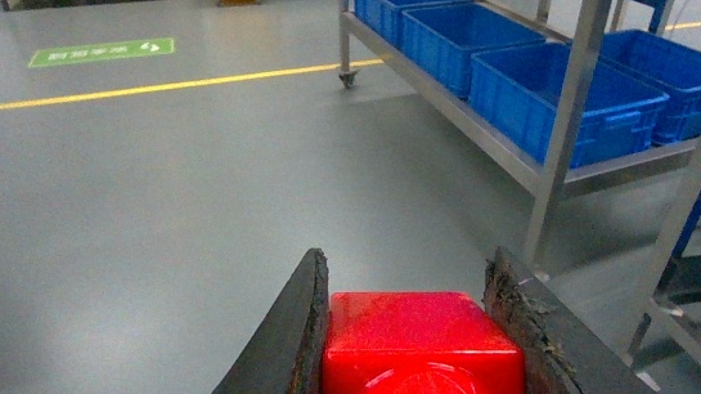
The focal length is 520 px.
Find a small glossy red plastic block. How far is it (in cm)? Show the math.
Location: (422, 372)
Endpoints: (323, 369), (524, 369)
Span in the image = 524 - 323 = 201 px
Actual span ≈ 3.1 cm
Distance = focal length × actual span / span in the image = 520 × 3.1 / 201 = 8.0 cm
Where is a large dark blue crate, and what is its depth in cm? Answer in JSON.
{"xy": [688, 74], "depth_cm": 155.5}
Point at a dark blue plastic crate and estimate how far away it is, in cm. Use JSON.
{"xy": [616, 134], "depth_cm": 126.6}
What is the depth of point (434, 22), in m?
1.967
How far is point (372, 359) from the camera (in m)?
0.080
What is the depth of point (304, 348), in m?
0.071
